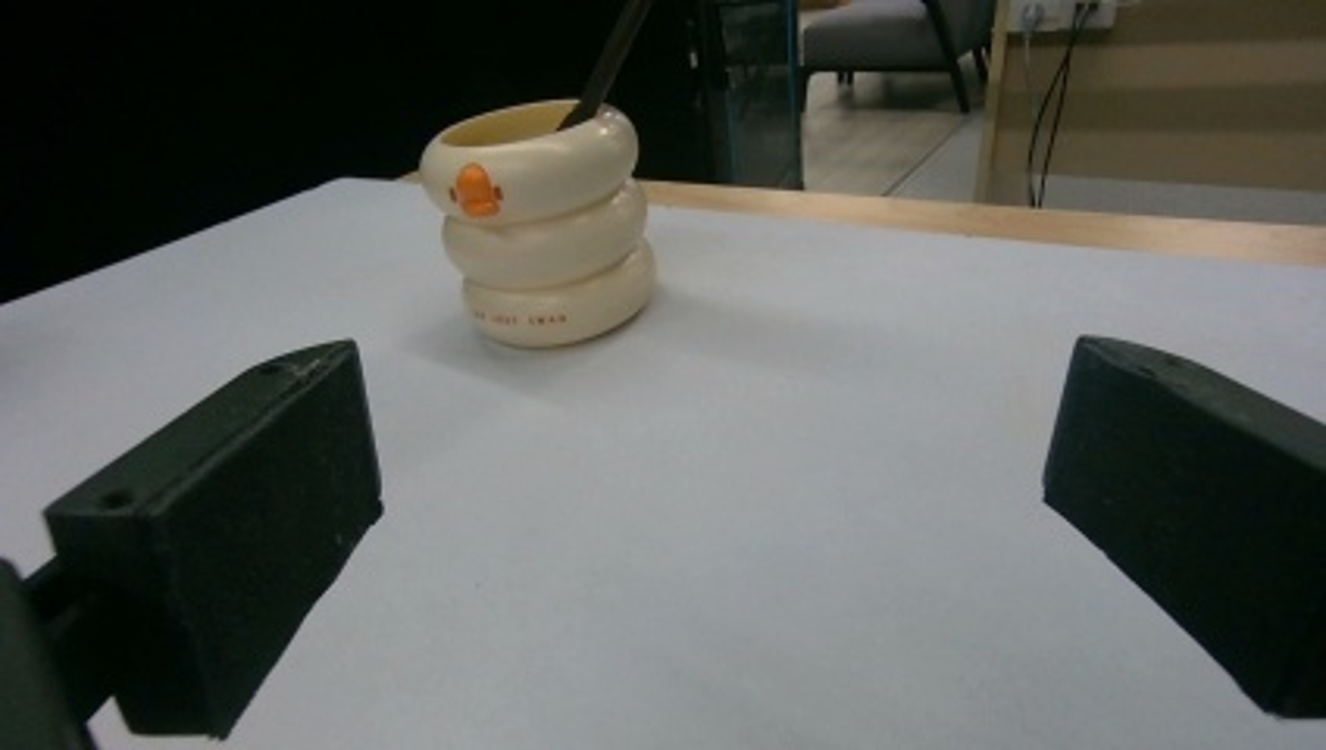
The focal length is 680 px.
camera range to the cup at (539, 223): 0.302 m
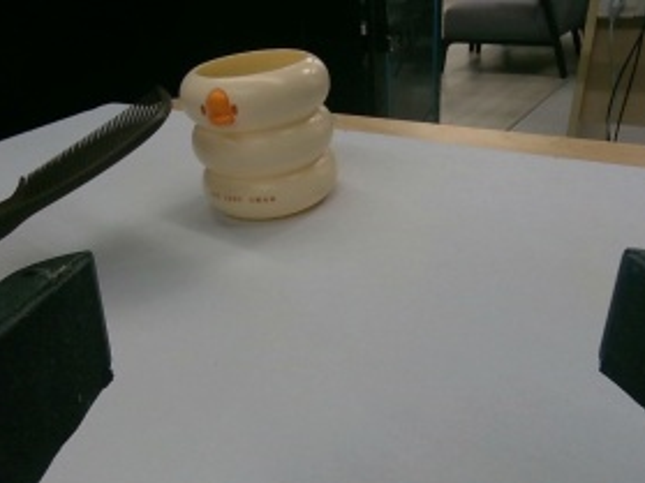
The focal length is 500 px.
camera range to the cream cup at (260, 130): 0.324 m
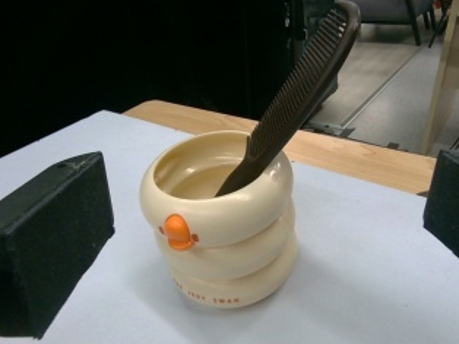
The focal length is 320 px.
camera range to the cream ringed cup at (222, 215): 0.177 m
